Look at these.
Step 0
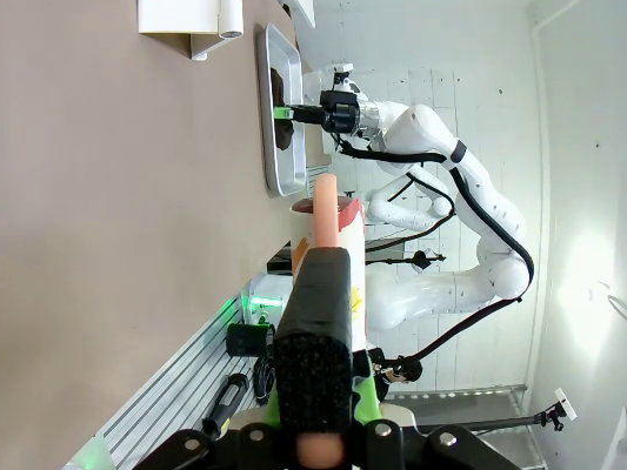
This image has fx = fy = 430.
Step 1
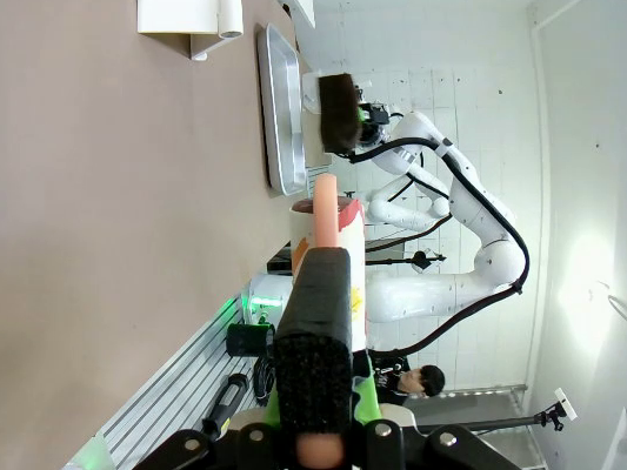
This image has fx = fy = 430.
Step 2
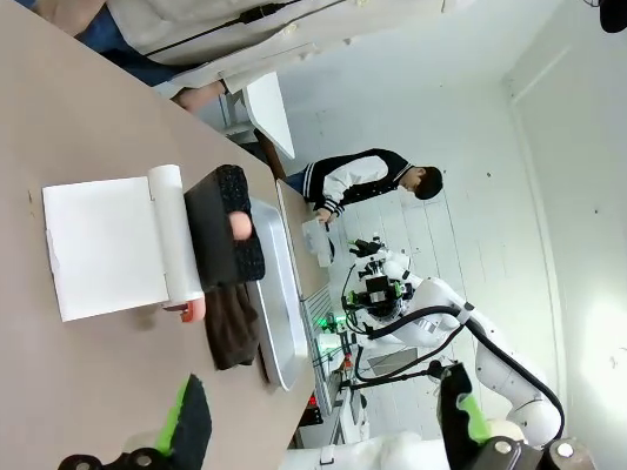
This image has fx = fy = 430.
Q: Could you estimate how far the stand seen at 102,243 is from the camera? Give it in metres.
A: 0.29 metres
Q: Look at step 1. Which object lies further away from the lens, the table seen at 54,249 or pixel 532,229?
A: pixel 532,229
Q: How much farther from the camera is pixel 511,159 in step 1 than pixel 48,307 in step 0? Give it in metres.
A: 3.46 metres
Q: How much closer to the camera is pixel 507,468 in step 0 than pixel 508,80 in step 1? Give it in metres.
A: 3.46 metres
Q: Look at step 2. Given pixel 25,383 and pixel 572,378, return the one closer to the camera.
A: pixel 25,383
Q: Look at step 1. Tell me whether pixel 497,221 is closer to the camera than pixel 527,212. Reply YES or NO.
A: YES
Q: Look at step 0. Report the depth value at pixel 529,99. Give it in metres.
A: 3.53 metres
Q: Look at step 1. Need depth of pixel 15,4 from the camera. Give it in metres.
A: 0.21 metres
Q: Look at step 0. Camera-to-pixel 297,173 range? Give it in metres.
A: 1.08 metres
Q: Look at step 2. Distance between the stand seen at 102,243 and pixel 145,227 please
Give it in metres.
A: 0.04 metres
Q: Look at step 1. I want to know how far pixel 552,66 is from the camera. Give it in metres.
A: 3.12 metres
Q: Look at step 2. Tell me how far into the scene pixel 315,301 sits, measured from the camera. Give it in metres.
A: 2.44 metres
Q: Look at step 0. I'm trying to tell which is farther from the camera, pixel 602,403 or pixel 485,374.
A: pixel 485,374
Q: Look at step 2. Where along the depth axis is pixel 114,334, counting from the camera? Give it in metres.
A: 0.33 metres
